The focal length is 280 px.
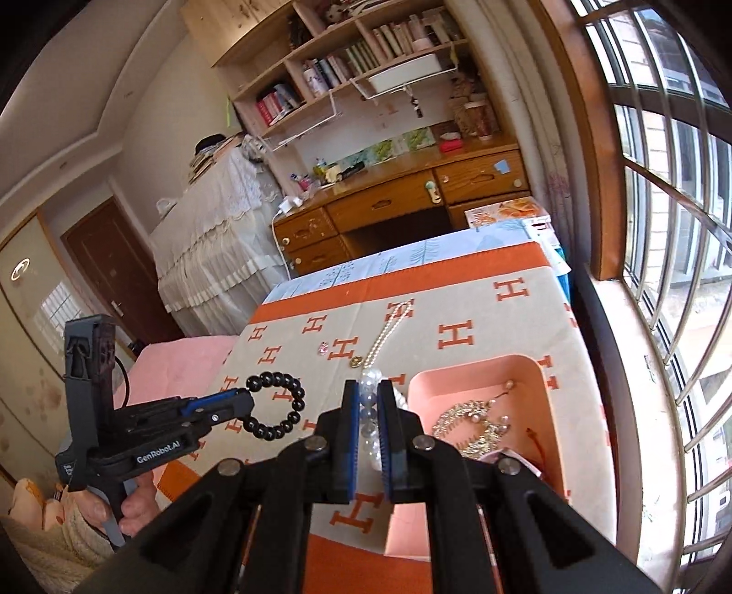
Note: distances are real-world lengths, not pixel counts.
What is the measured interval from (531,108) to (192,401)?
1.08 metres

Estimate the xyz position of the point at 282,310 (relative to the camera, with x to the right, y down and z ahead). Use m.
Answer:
(-0.194, -0.008, 0.626)

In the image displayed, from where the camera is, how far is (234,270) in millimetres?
1449

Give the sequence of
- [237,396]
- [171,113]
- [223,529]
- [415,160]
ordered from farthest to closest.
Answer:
[171,113] → [415,160] → [237,396] → [223,529]

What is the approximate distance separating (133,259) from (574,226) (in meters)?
3.99

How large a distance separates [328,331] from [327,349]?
4.8 centimetres

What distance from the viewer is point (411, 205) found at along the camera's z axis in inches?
40.50

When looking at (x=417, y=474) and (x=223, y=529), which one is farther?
(x=417, y=474)

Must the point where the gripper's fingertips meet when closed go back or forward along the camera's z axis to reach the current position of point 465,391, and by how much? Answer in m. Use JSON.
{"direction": "forward", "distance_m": 0.148}

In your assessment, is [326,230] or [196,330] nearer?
[326,230]

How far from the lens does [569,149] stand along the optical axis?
0.59 metres

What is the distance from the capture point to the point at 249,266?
1387 mm

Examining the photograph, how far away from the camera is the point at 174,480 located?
348mm

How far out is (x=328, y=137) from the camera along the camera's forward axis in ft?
4.54

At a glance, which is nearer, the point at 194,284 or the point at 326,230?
the point at 326,230

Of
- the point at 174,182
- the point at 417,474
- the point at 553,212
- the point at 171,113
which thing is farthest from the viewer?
the point at 174,182

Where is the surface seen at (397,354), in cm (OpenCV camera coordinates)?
(4.1, 5.4, 36.8)

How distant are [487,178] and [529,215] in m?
0.28

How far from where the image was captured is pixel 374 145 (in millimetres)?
1368

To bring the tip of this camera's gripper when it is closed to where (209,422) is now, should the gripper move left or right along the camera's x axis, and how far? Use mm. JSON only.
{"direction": "left", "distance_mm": 117}

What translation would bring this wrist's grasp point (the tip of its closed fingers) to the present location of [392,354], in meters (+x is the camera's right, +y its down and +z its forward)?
(0.034, 0.018, 0.246)

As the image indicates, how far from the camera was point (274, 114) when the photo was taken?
1211 mm

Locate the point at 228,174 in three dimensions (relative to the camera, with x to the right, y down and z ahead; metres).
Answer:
(-0.772, -0.776, 1.274)

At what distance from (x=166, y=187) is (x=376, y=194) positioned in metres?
2.15

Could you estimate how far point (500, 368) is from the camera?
0.25 meters

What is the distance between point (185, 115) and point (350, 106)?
1.31 metres

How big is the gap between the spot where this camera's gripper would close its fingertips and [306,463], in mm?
62
